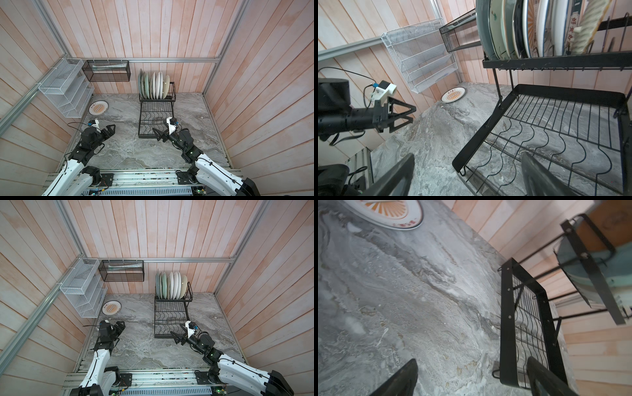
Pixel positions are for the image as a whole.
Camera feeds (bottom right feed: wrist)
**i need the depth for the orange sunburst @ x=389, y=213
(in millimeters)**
261

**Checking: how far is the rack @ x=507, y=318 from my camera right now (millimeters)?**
319

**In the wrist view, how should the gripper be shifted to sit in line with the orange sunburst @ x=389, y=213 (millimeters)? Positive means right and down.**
[-192, -145]

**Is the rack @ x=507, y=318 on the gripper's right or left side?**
right

